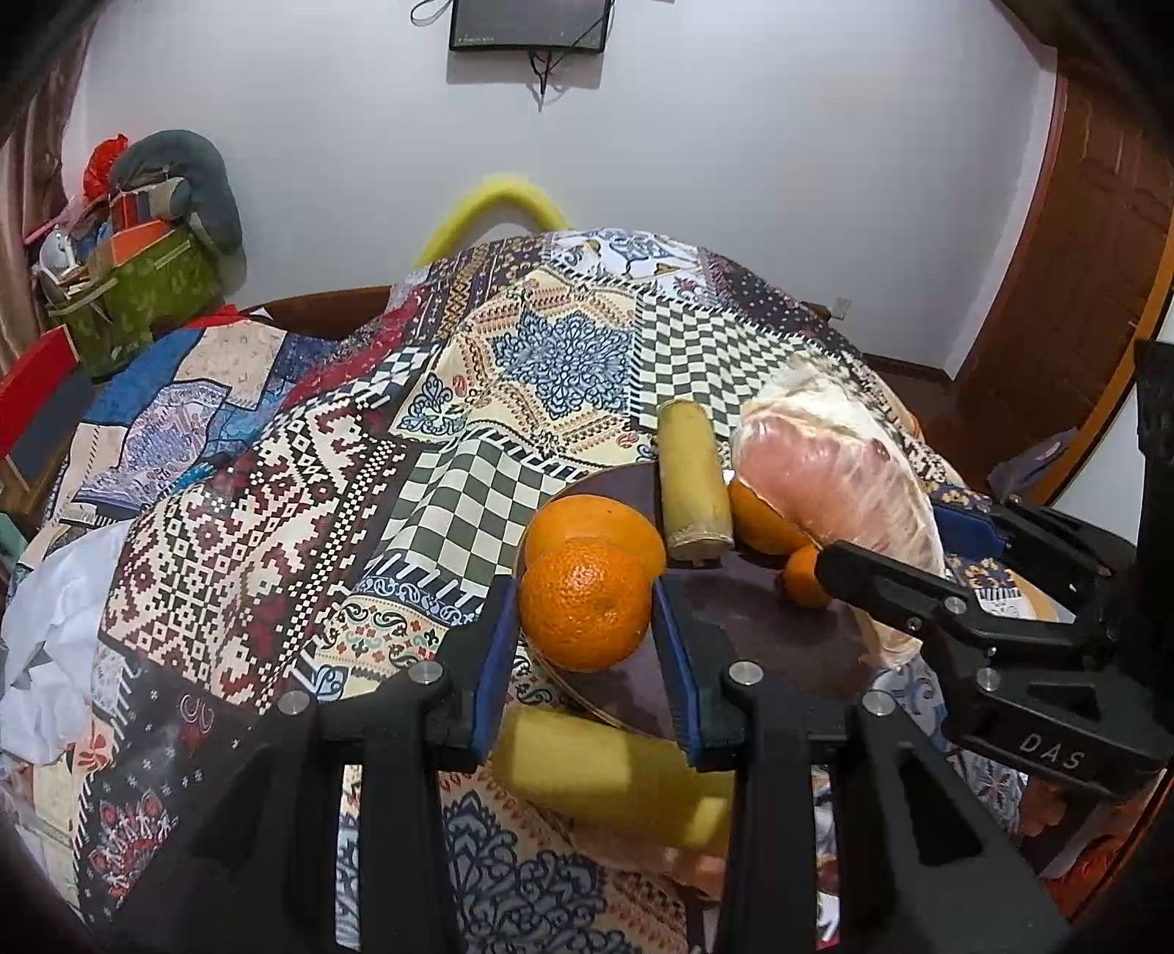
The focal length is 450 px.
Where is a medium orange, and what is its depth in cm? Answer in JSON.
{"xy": [585, 597], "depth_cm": 10.5}
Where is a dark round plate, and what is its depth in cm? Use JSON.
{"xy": [817, 647], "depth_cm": 19.1}
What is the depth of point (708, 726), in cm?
6.5
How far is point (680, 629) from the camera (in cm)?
9.2
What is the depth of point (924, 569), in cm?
12.4
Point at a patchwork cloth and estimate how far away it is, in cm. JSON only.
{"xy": [320, 564], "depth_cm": 19.2}
